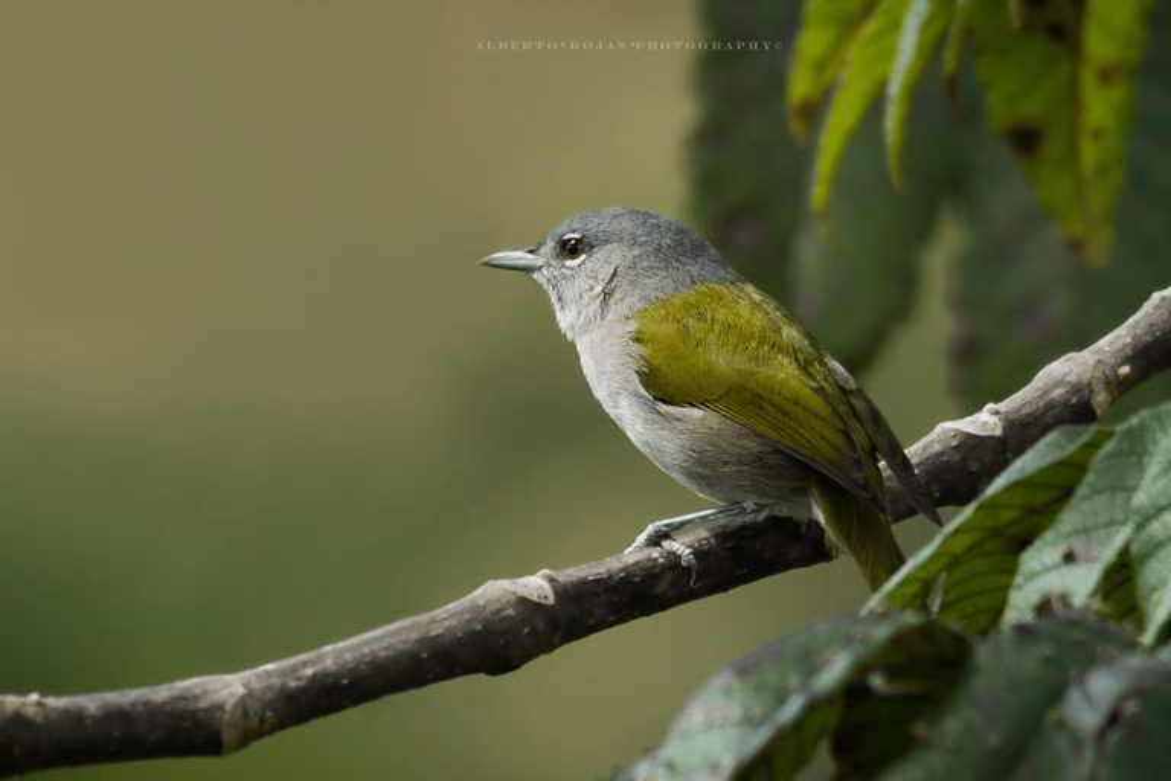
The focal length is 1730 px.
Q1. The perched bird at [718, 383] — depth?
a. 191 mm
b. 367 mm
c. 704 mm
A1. b.

